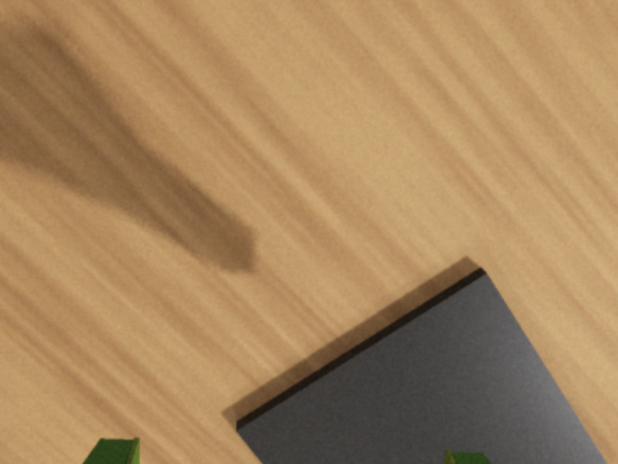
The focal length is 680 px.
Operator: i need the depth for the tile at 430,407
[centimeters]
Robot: around 19.6 centimeters
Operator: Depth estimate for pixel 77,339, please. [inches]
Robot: around 7.4 inches
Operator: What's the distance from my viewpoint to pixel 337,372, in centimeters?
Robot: around 19.1 centimeters
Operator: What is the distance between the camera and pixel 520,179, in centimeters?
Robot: around 18.5 centimeters
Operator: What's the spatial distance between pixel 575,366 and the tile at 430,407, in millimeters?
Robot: around 45 millimeters
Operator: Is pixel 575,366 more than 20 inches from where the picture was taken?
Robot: nope
